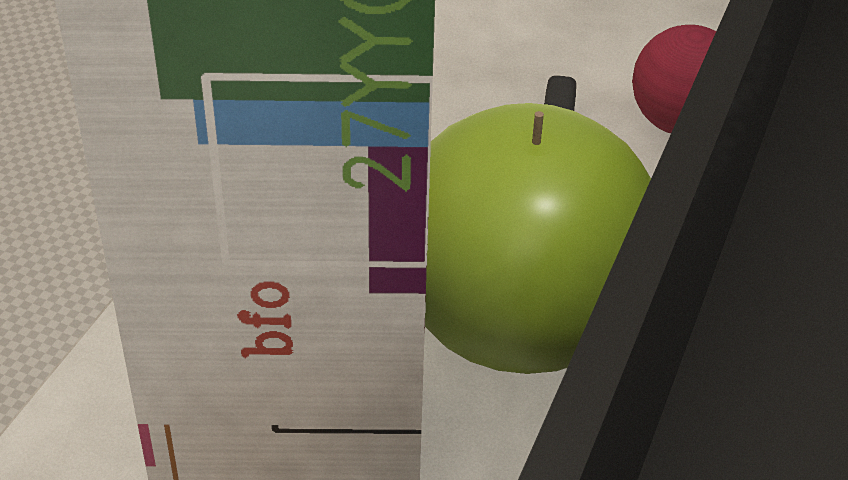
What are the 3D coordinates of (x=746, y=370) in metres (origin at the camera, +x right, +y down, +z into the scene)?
(0.099, 0.040, 0.433)

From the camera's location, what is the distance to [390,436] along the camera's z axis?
33.2 centimetres

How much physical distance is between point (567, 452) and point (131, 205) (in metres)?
0.098

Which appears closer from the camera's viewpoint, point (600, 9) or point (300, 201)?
point (300, 201)

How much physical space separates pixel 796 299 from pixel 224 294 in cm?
22.5

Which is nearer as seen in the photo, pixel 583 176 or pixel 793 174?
pixel 583 176

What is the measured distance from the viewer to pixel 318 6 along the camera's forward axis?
0.809ft

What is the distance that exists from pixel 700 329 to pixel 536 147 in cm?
9.2

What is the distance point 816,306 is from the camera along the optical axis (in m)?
0.452

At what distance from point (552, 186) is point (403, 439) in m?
0.091

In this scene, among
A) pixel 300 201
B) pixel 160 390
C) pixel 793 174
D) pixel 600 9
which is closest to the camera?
pixel 300 201

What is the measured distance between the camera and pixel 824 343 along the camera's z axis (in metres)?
0.441

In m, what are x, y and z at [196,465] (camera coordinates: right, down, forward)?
(-0.055, 0.054, 0.340)

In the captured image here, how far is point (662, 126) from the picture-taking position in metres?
0.503

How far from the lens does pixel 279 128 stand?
0.872ft

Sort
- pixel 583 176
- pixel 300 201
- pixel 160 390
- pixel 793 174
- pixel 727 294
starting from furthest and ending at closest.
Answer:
pixel 793 174 > pixel 727 294 > pixel 583 176 > pixel 160 390 > pixel 300 201

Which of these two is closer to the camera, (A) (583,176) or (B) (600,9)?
(A) (583,176)

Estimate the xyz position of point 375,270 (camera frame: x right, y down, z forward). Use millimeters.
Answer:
(-10, 6, 293)

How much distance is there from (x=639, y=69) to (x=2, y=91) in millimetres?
1274

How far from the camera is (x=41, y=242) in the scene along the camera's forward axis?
1462 mm

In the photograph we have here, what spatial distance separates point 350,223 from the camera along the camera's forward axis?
0.283 meters

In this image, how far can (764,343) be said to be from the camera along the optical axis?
44.1 cm

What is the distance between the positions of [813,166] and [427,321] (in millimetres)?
172
